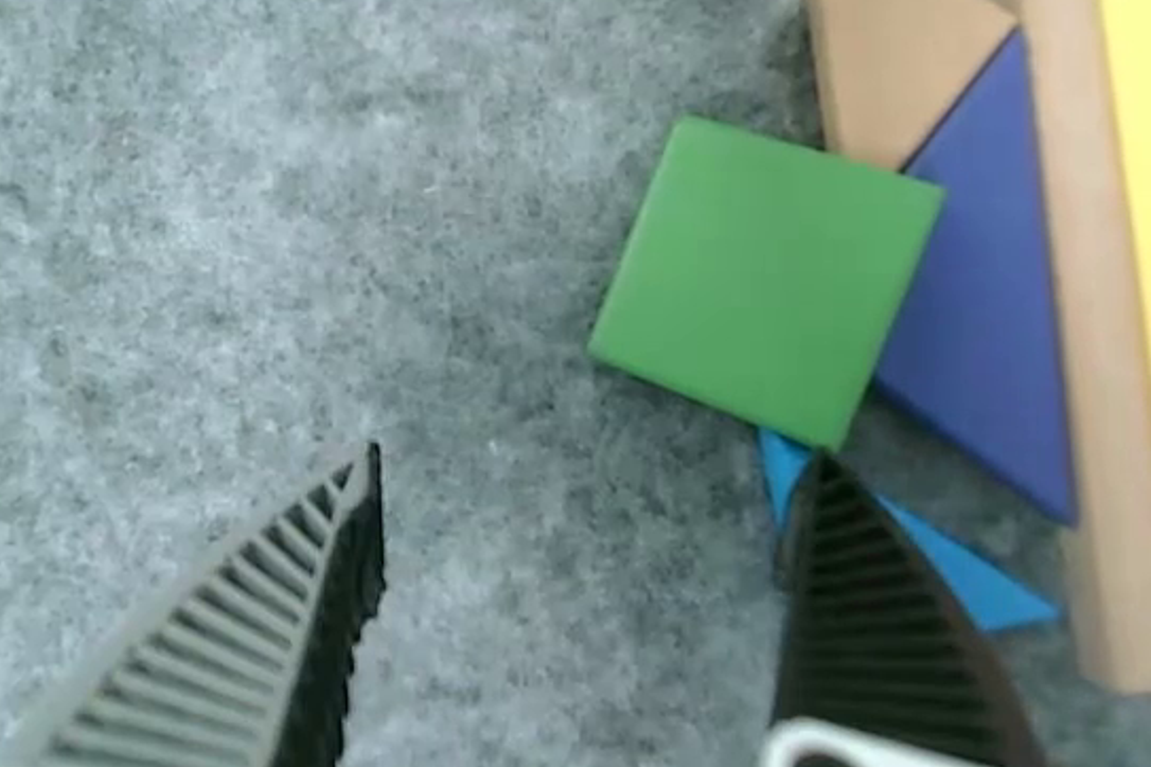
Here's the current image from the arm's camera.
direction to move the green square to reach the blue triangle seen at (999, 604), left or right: right
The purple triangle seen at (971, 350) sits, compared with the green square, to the right in the photo.
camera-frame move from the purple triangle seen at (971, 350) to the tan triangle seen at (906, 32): 0.9 cm to the left, 4.2 cm up and 0.0 cm forward
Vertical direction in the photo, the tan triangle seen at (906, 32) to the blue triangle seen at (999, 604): down.
